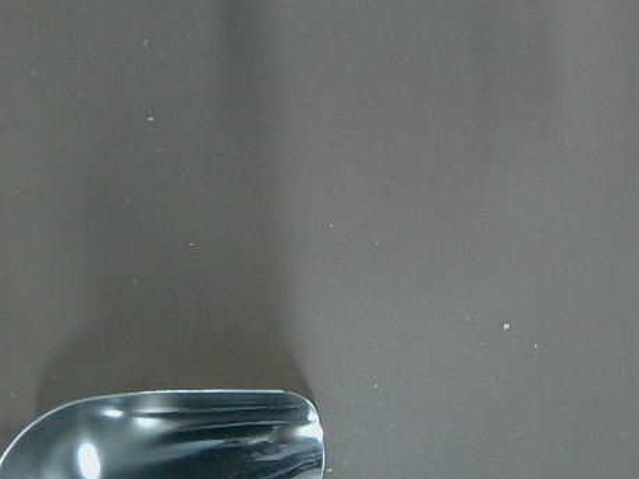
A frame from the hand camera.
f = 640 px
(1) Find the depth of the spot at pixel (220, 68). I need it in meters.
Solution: 0.313 m, roughly.
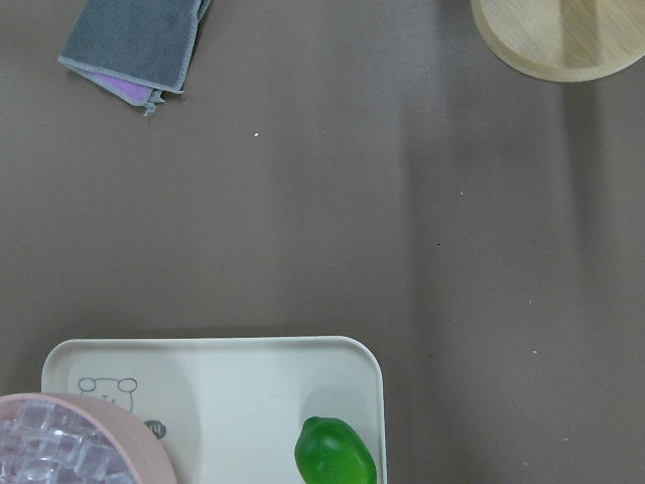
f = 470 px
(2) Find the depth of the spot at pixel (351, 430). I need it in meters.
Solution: 0.346 m, roughly.
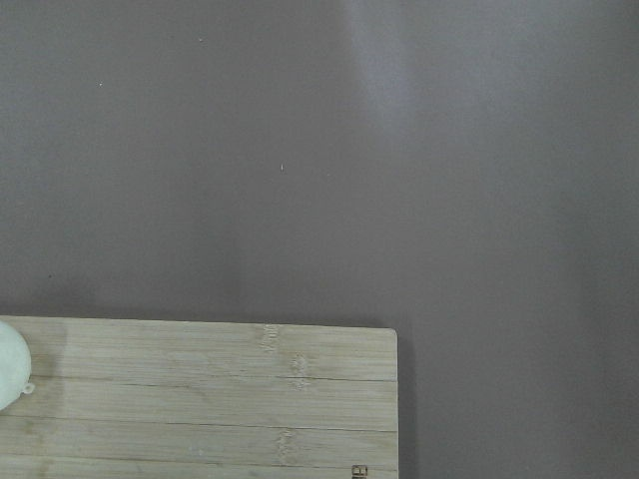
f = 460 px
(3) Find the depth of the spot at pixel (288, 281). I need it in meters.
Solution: 0.332 m, roughly.
